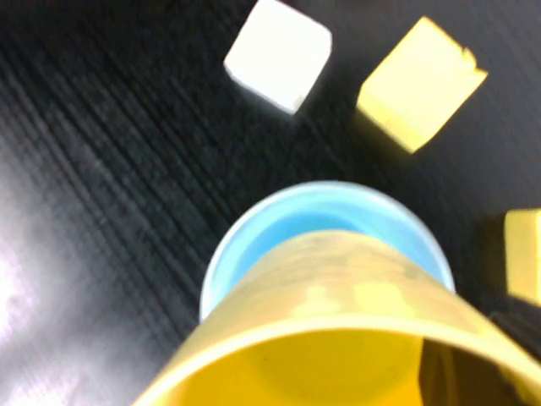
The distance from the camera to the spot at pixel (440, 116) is 9 inches.
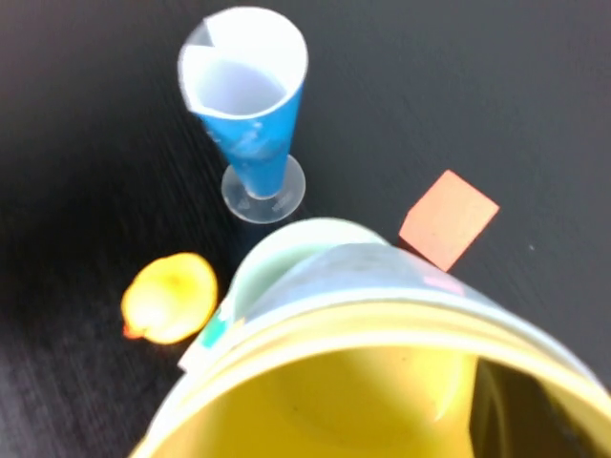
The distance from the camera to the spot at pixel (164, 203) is 14 inches.
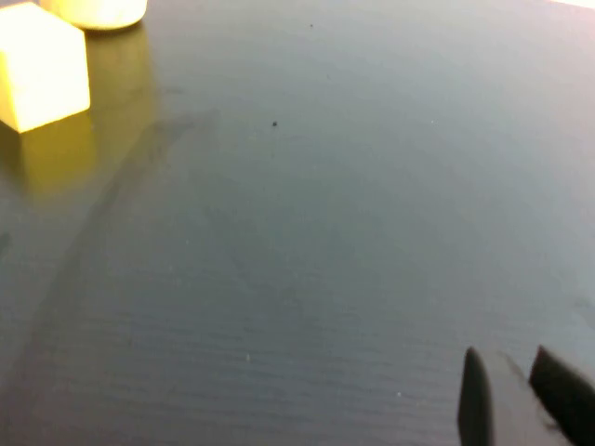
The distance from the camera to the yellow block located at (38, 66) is 7 inches.
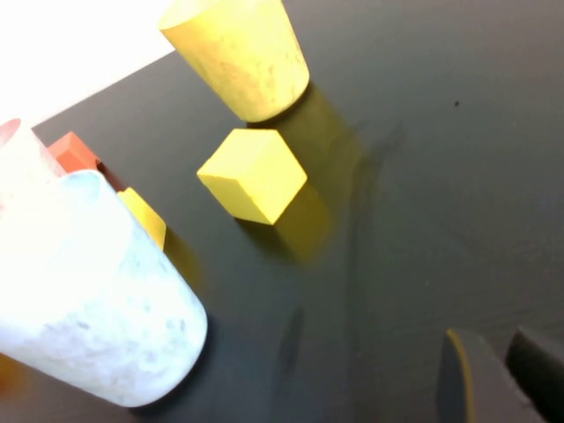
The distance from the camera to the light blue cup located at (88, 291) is 7 inches.
